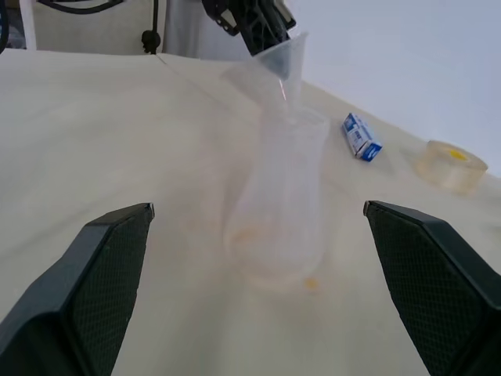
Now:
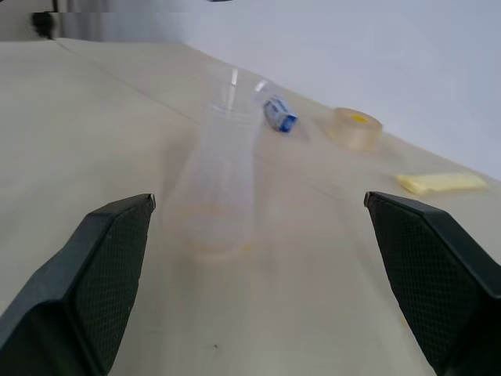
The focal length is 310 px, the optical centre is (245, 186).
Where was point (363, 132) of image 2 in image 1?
[461, 171]
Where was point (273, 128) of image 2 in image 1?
[354, 155]
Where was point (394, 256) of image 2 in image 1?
on the gripper
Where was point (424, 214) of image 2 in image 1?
on the gripper
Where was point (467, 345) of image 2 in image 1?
on the gripper
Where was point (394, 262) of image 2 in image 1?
on the gripper
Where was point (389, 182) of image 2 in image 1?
[490, 234]
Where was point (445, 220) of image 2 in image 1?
on the gripper
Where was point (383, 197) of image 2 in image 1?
on the gripper
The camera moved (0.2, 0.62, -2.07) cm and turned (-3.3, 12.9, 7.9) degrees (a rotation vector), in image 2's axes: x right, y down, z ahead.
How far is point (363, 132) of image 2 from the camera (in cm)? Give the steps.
In image 1: (461, 171)
Lens distortion: small
With the camera's turn undone = (461, 171) rotated by (3.3, -12.9, -7.9) degrees = (367, 134)
Parallax in x = 367 - 363 = 4 px, too small to triangulate
Estimated depth ≈ 58.8 cm
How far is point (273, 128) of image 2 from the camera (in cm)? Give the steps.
In image 1: (354, 155)
Lens distortion: small
With the camera's turn undone = (354, 155) rotated by (3.3, -12.9, -7.9) degrees = (275, 129)
Parallax in x = 275 - 273 = 2 px, too small to triangulate
Estimated depth ≈ 58.6 cm
